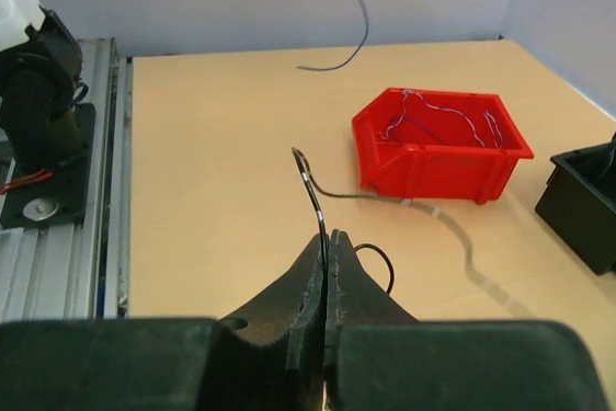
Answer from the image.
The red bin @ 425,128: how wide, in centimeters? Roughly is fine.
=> 13cm, roughly.
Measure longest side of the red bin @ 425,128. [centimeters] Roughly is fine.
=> Around 19cm long.
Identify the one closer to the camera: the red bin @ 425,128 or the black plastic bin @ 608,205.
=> The black plastic bin is closest.
